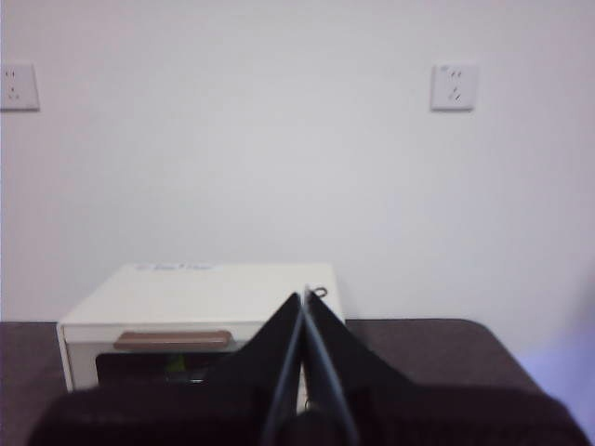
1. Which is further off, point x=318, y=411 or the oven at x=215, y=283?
The oven at x=215, y=283
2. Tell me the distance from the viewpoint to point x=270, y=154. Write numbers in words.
Eighty-four centimetres
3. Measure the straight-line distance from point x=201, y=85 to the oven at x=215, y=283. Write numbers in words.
Forty centimetres
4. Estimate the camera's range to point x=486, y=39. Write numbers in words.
Seventy-eight centimetres
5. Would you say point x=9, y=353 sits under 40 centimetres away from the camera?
No
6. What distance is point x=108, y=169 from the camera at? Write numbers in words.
Eighty-five centimetres
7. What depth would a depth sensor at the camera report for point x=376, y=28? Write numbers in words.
Seventy-eight centimetres
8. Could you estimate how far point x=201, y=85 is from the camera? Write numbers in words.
Eighty-one centimetres
